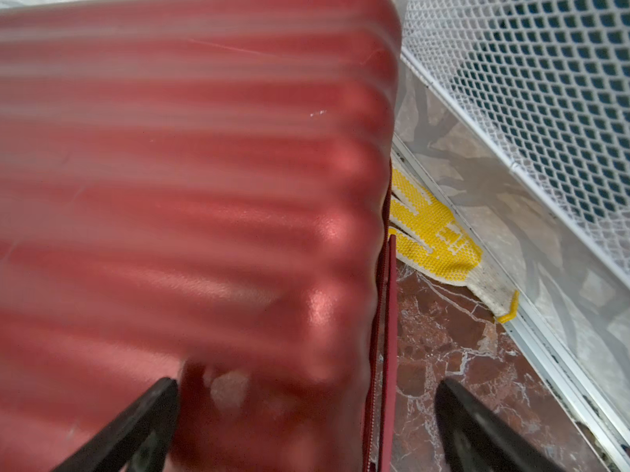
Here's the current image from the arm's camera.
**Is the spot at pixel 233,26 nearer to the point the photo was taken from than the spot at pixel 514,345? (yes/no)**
yes

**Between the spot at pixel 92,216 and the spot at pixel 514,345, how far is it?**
about 384mm

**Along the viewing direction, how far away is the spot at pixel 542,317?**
about 317mm

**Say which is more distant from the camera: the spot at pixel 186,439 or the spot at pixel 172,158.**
the spot at pixel 172,158

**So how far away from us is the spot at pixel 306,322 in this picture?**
about 92mm

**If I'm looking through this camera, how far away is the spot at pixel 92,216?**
about 109mm

